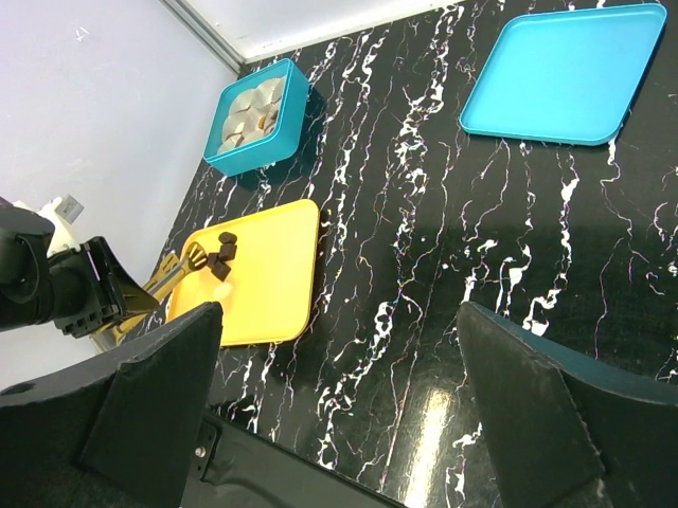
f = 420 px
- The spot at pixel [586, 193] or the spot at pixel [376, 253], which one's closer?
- I'd say the spot at pixel [586, 193].
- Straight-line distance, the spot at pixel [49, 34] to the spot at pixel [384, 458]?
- Around 84.9 cm, point to point.
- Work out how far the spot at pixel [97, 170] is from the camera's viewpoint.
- 78.3 cm, roughly.
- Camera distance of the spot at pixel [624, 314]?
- About 37.5 cm.
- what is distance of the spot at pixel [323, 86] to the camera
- Around 75.6 cm.
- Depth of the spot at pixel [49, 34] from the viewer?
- It's roughly 70.0 cm from the lens.
